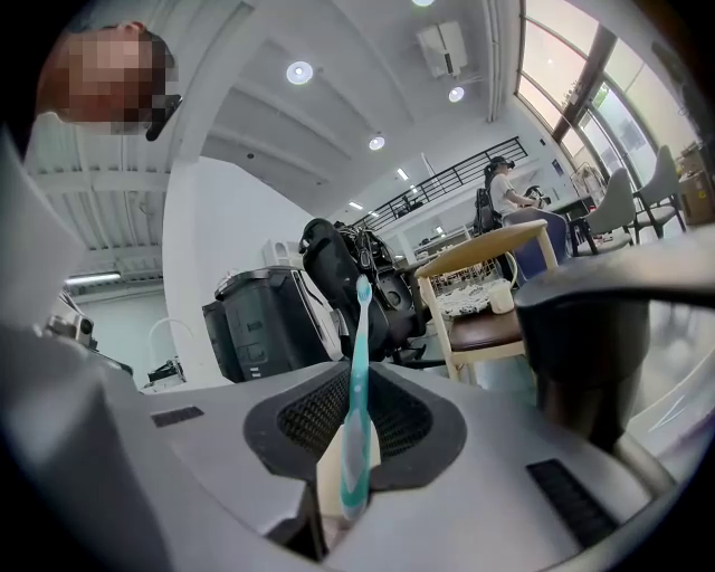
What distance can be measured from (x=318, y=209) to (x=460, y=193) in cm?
541.6

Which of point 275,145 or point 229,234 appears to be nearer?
point 229,234

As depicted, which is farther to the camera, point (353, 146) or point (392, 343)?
point (353, 146)

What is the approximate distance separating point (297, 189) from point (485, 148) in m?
6.698

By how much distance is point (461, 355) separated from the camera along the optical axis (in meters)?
0.436

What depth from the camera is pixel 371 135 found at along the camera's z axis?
15.991ft

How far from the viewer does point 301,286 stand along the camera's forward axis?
1.213 meters

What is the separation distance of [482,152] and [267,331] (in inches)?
261.12

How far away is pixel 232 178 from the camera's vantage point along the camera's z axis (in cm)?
232.5

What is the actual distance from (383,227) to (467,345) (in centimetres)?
590.1

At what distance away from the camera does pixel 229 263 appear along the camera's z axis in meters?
1.943

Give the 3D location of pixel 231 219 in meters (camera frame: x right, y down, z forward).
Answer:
(-1.931, -0.922, 2.142)

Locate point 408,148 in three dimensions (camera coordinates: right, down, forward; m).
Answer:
(1.744, -4.677, 4.981)

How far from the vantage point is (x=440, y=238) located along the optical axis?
537.7cm

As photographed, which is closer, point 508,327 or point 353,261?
point 508,327

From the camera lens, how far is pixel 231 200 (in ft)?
7.247

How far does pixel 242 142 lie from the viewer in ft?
11.377
